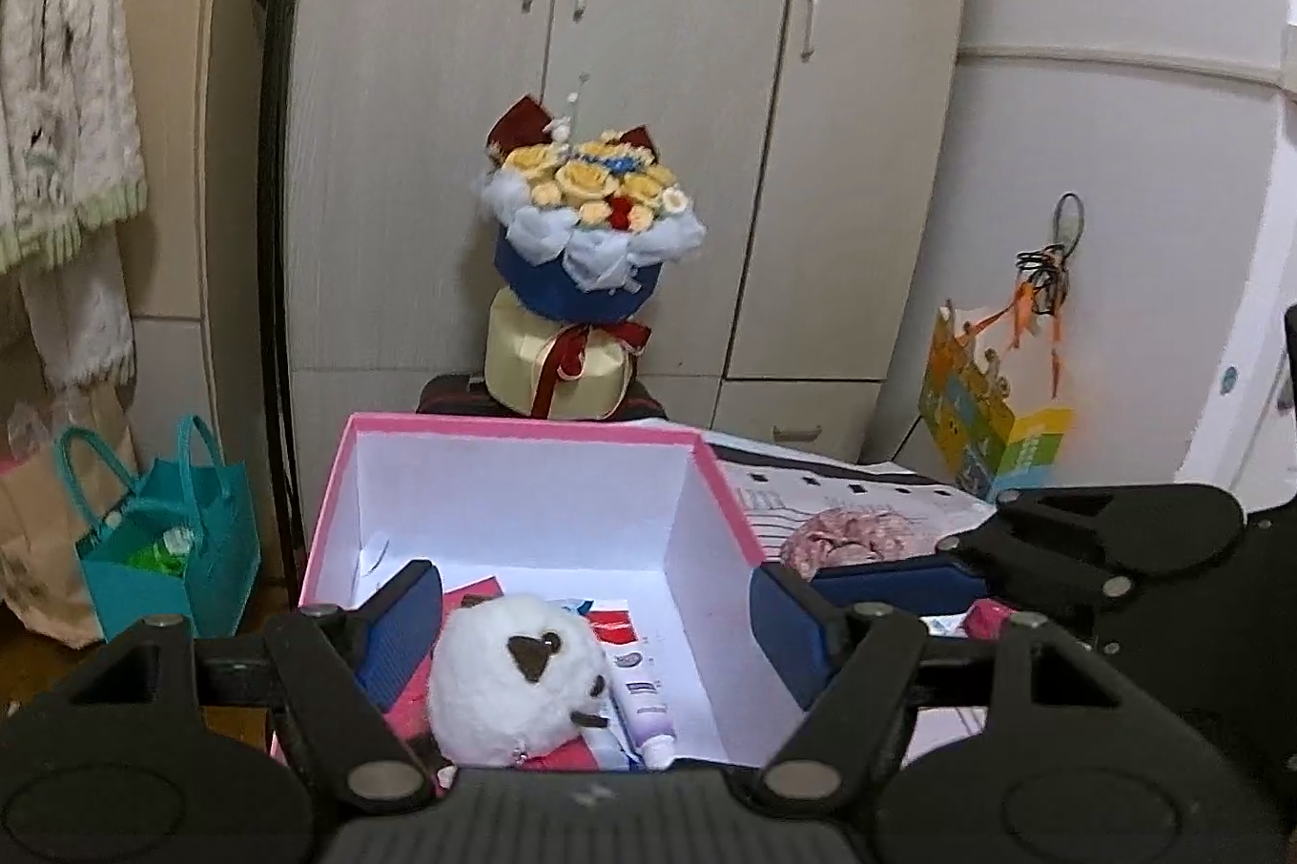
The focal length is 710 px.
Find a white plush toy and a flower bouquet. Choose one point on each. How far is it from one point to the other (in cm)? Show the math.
White plush toy: at (515, 674), depth ~ 26.4 cm
Flower bouquet: at (589, 217), depth ~ 74.8 cm
Gap in the image plane ~ 31.0 cm
Depth gap = 74.8 - 26.4 = 48.4 cm
Straight-line distance = sqrt(gap in the image plane**2 + depth gap**2) = sqrt(31.0**2 + 48.4**2) = 57.5 cm
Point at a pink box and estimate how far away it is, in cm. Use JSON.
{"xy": [558, 510], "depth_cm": 42.9}
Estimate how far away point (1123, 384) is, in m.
0.719
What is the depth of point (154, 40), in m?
0.831
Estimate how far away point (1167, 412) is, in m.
0.643
